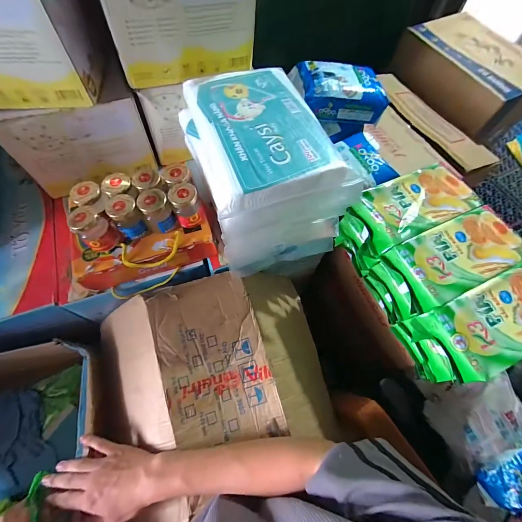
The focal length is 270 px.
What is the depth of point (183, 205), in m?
0.47
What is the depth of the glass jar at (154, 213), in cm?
49.1
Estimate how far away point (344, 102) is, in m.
0.68
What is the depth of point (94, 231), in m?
0.44
